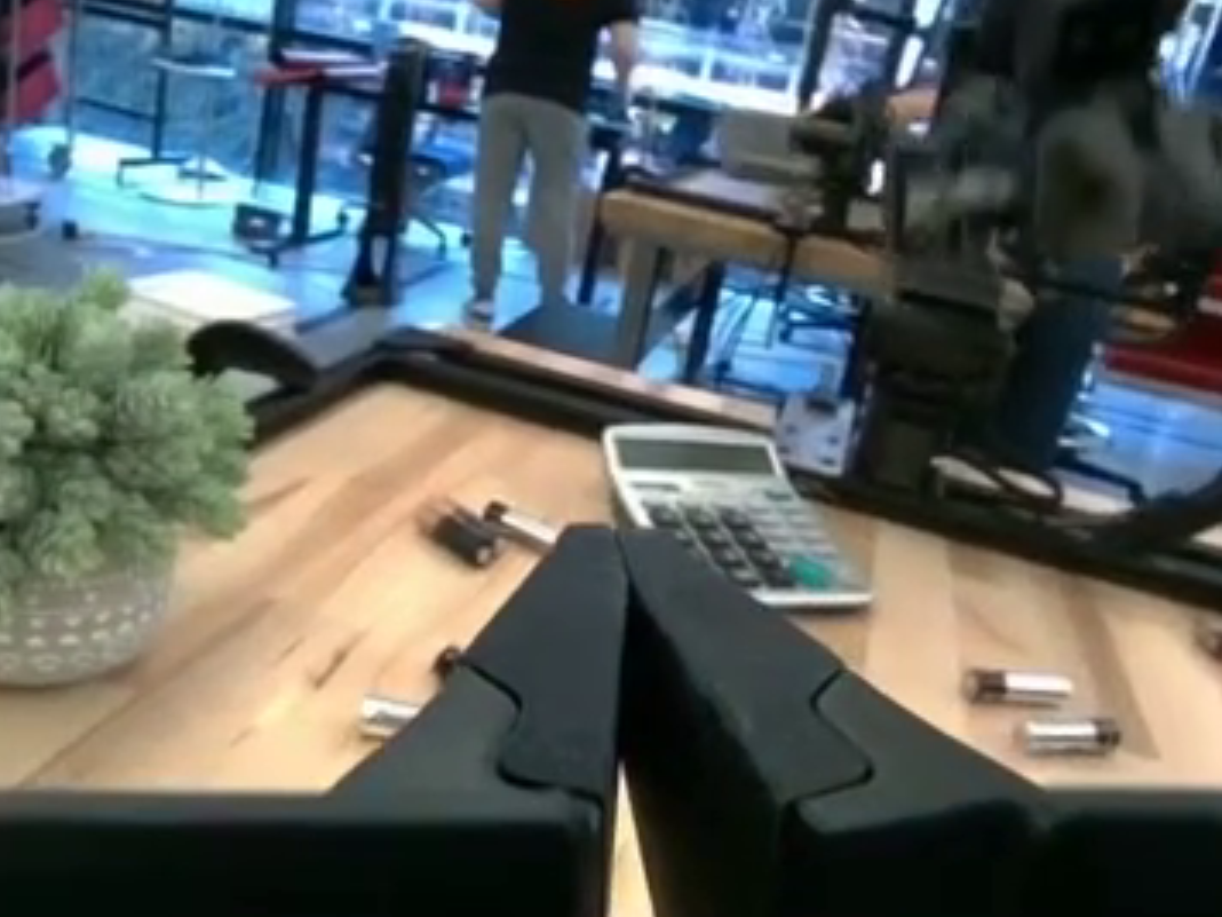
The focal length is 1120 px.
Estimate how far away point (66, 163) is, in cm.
514.5
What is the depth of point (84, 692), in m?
0.419
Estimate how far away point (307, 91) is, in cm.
481.9
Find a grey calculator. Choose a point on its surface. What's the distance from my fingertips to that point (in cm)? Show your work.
Where the fingertips would meet: at (615, 584), depth ~ 11.0 cm
Grey calculator: at (701, 485), depth ~ 66.0 cm
Forward = object depth - fingertip depth = 66.0 - 11.0 = 55.0 cm
Right of the fingertips ~ 10.2 cm
Down from the fingertips ~ 3.8 cm
Straight-line distance = sqrt(forward**2 + right**2 + down**2) = sqrt(55.0**2 + 10.2**2 + 3.8**2) = 56.1 cm
